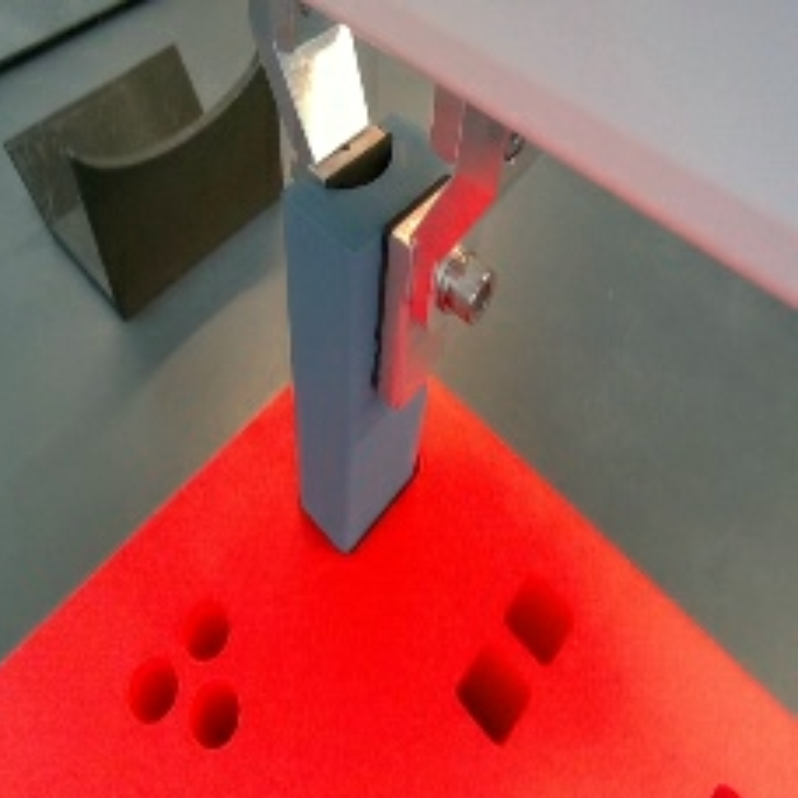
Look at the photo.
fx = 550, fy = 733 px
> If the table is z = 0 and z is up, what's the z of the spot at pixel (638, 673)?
about 2.0 inches
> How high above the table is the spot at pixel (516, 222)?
about 0.0 inches
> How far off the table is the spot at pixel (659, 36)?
about 7.4 inches
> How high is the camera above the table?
about 8.5 inches
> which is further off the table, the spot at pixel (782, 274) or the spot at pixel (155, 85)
the spot at pixel (782, 274)
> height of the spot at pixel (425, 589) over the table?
about 1.9 inches
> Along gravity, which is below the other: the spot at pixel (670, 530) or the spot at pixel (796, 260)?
the spot at pixel (670, 530)
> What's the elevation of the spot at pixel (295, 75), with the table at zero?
about 6.2 inches
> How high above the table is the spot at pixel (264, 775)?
about 2.0 inches
